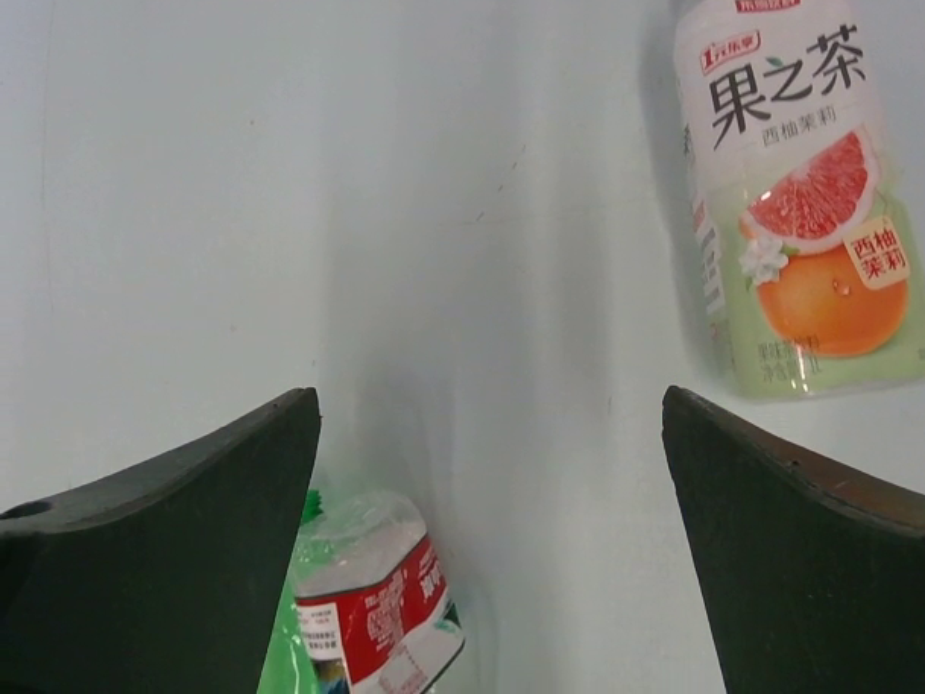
Question: Going to the slim bottle seen at <378, 611> and then back again, does the gripper move leftward first, in the camera's view?
Answer: yes

Question: Which way, rightward or leftward in the camera's view, must the wider bottle seen at <798, 193> be slid to knock into the slim bottle seen at <378, 611>?
Answer: leftward

